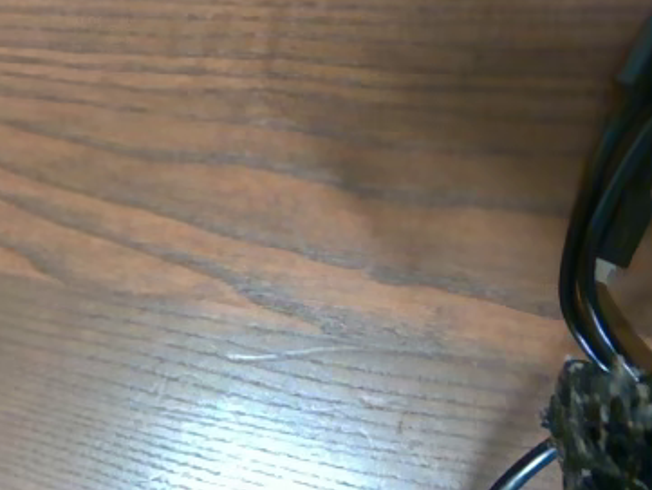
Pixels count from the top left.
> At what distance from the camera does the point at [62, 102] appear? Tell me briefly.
The camera is separated from the point at [62, 102] by 21.8 cm.
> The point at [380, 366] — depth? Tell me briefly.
In this image, the depth of the point at [380, 366] is roughly 19.5 cm.
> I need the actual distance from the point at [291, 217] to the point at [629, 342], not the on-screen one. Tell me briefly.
A string stretched from the point at [291, 217] to the point at [629, 342] would measure 10.7 cm.
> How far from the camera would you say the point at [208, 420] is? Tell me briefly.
The point at [208, 420] appears at a camera distance of 20.4 cm.
